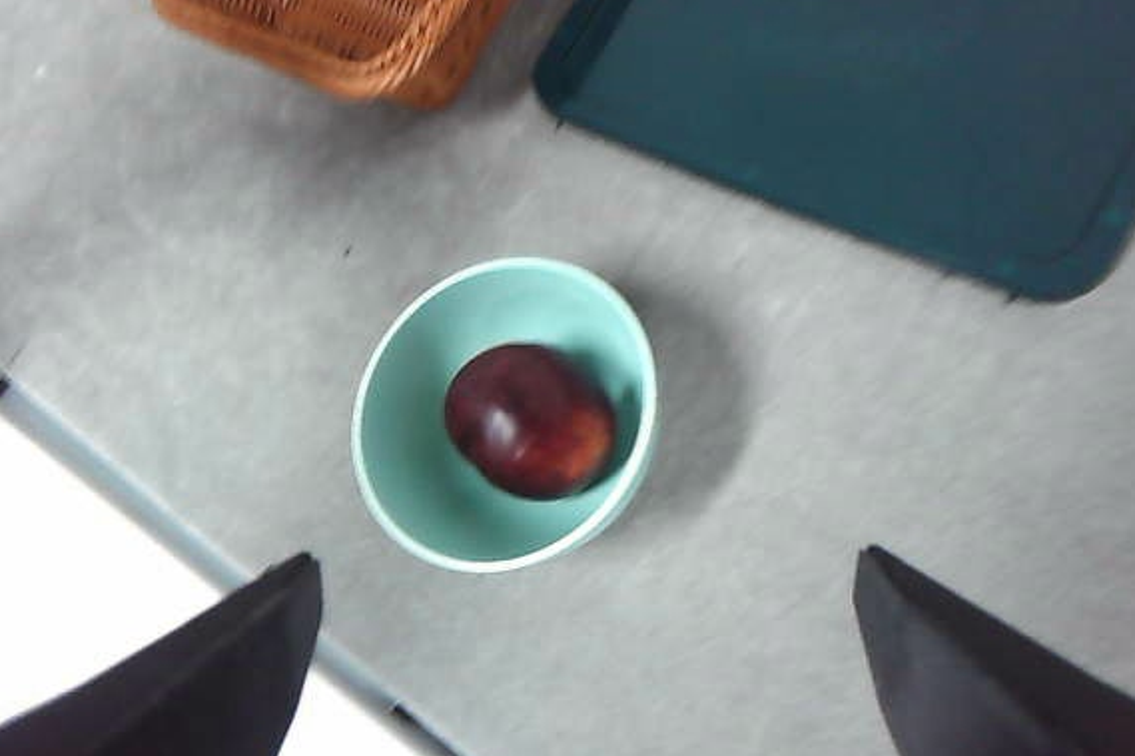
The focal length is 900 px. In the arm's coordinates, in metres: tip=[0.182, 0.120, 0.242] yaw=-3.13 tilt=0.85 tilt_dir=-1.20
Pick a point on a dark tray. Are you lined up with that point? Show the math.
Dark tray: pixel (892, 66)
Going straight down, the gripper lands at: (821, 688)
Error right in the picture ≈ 0.055 m
Error up in the picture ≈ 0.243 m
Picture right, in the arm's axes = (cos(yaw), sin(yaw)) = (cos(-3.13), sin(-3.13)) = (-1.000, -0.012)
Picture up, in the arm's axes = (-sin(yaw), cos(yaw)) = (0.012, -1.000)
Move = error right · picture right + error up · picture up = 0.055 · (-1.000, -0.012) + 0.243 · (0.012, -1.000) = (-0.052, -0.244) m
Target = tip + move = (0.182, 0.120) + (-0.052, -0.244) = (0.130, -0.124) m
Distance to move = √((-0.052)² + (-0.244)²) = 0.249 m
Lined up (within 0.02 m)? 0.249 ≥ 0.02, so no
